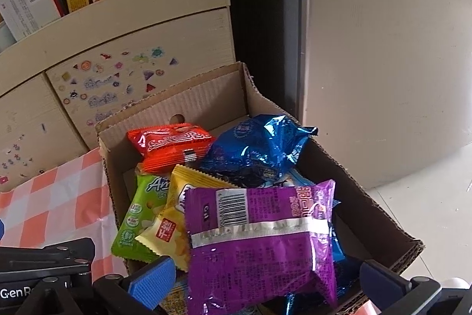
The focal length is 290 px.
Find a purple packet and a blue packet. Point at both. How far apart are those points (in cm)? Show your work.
Purple packet: pixel (261, 245), depth ≈ 17.6 cm
Blue packet: pixel (255, 153), depth ≈ 22.3 cm
Difference across the image ≈ 6.3 cm
Depth difference = 22.3 - 17.6 = 4.7 cm
Total distance = √(difference across the image² + depth difference²) = √(6.3² + 4.7²) = 7.9 cm
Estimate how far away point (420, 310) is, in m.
0.068
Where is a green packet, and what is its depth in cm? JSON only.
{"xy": [150, 200], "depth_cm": 23.0}
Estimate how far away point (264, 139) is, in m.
0.227
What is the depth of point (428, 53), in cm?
36.1
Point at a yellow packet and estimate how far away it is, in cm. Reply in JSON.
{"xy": [167, 237], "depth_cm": 19.9}
